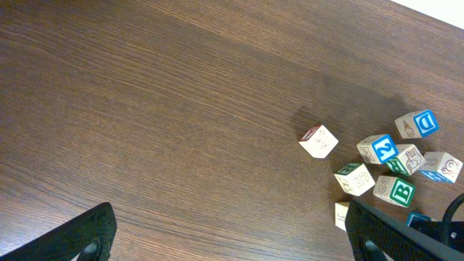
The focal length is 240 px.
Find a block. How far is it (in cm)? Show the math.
Location: (317, 141)
Edges: (308, 131), (329, 152)
Apparent size = √((329 - 308)² + (152 - 131)²) = 30 px
Real size ≈ 3.8 cm
Depth = focal length × real size / apparent size = 240 × 3.8 / 30 = 30.4 cm
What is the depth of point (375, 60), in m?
0.347
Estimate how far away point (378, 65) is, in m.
0.347
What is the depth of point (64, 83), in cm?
29.2
